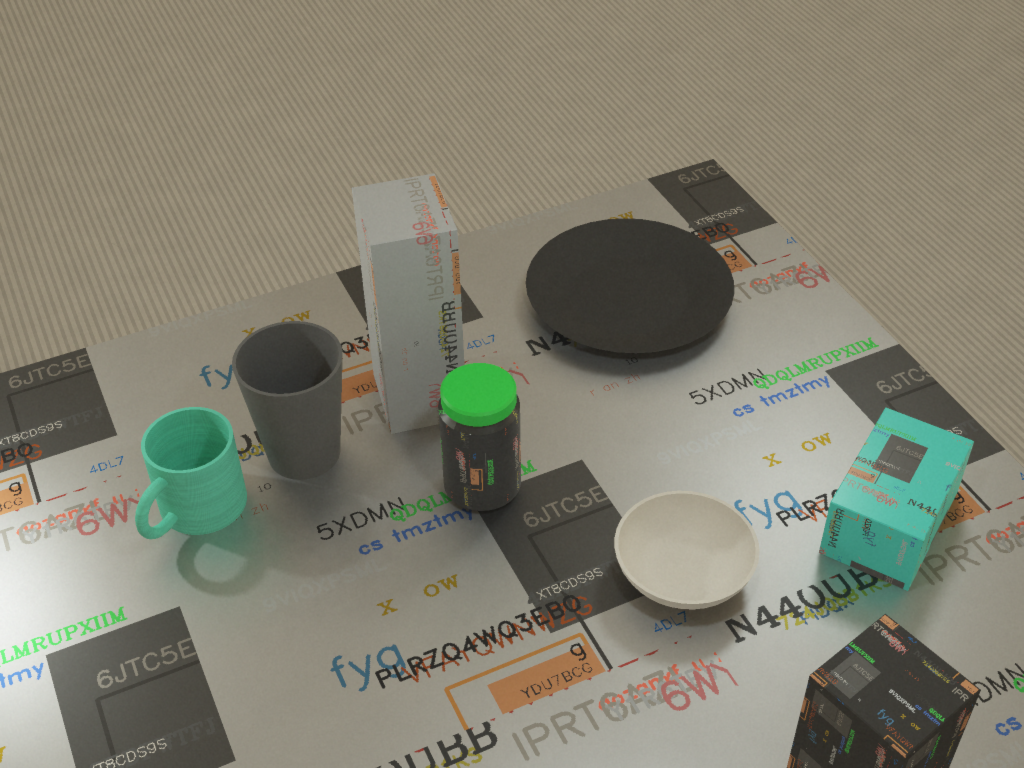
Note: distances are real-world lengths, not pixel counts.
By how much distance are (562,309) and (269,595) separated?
1.320ft

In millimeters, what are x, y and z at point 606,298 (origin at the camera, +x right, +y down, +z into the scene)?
(91, -82, 1305)

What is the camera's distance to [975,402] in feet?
8.222

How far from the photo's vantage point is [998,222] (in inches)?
113.69

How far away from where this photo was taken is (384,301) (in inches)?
42.54

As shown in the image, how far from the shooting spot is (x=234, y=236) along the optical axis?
288.9cm

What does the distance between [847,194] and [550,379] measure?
191.2 centimetres

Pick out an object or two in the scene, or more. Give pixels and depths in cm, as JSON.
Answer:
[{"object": "box", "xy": [410, 294], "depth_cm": 108.3}, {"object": "jar", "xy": [480, 436], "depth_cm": 105.2}]

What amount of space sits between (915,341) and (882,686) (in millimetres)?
1954

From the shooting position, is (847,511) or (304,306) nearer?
(847,511)

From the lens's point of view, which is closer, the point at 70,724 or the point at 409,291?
the point at 70,724

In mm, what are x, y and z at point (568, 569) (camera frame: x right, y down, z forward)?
(45, 147, 1078)

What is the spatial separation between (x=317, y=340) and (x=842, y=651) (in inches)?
20.63

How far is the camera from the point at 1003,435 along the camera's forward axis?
2.446 m

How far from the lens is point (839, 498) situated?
104.4 cm

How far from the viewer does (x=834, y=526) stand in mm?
1057

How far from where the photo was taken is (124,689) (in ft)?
3.294

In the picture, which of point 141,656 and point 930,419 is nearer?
point 141,656
